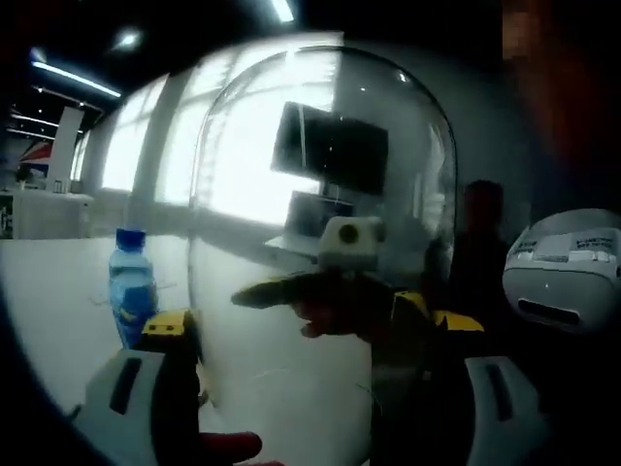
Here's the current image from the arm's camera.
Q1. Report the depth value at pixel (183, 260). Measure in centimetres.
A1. About 74.5 cm.

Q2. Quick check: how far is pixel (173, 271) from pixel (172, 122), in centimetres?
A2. 210.7 cm

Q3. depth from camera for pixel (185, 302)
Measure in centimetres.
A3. Roughly 43.5 cm.

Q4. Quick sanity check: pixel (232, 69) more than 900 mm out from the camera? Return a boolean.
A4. True

